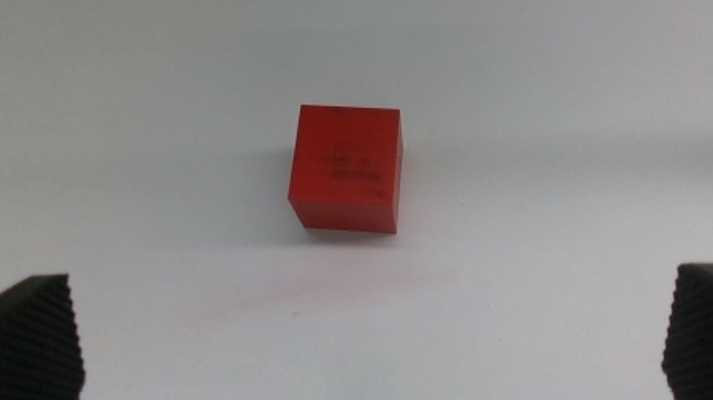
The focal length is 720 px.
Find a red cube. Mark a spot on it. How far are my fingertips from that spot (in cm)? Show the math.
Where the fingertips would meet: at (391, 318), depth ≈ 11.9 cm
Red cube: at (345, 167), depth ≈ 34.8 cm
Forward = object depth - fingertip depth = 34.8 - 11.9 = 22.9 cm
Right of the fingertips ≈ -0.9 cm
Down from the fingertips ≈ -1.2 cm
Total distance = √(forward² + right² + down²) = √(22.9² + (-0.9)² + (-1.2)²) = 22.9 cm
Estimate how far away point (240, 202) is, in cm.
40.6
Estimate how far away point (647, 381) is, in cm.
34.6
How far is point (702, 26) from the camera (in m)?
0.421
